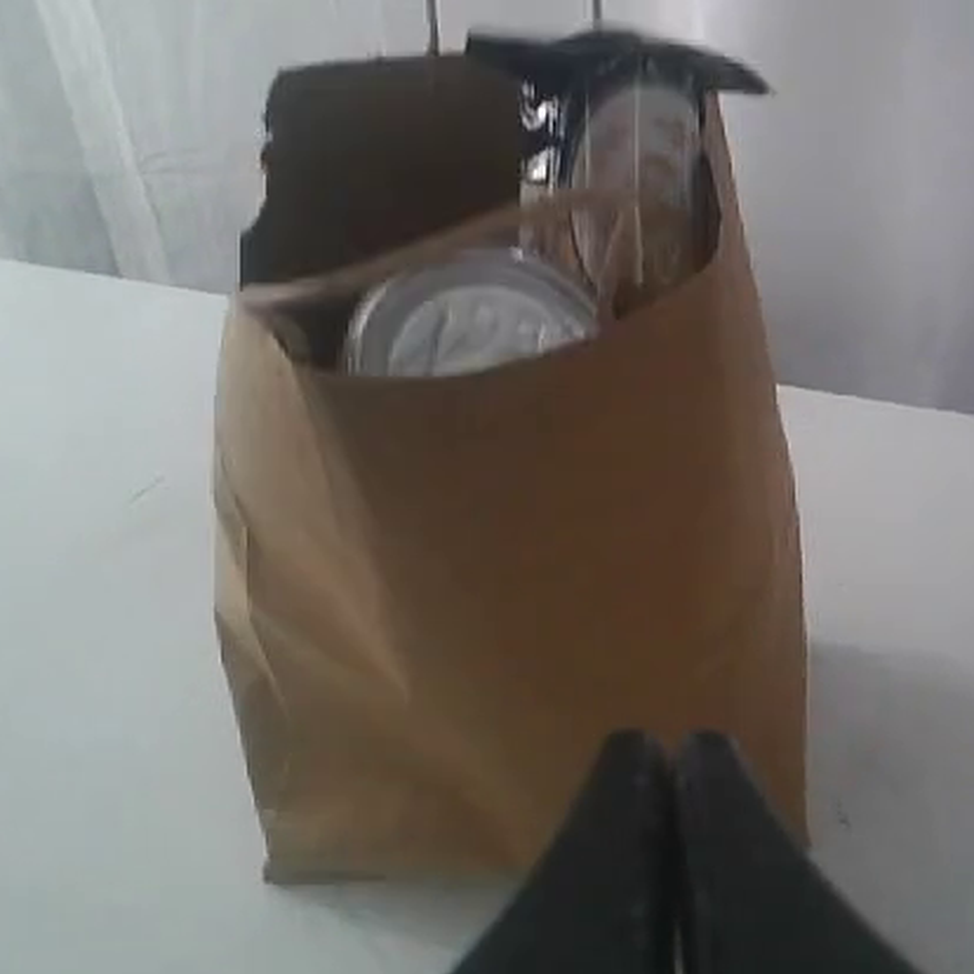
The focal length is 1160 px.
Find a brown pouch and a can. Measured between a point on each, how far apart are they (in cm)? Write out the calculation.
Brown pouch: at (499, 565), depth ≈ 30.2 cm
Can: at (490, 307), depth ≈ 29.2 cm
Gap across the image ≈ 6.6 cm
Depth gap = 30.2 - 29.2 = 1.0 cm
Straight-line distance = sqrt(gap across the image^2 + depth gap^2) = sqrt(6.6^2 + 1.0^2) = 6.7 cm
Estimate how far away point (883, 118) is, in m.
0.757
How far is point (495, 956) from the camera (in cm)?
7.9
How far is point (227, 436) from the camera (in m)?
0.339
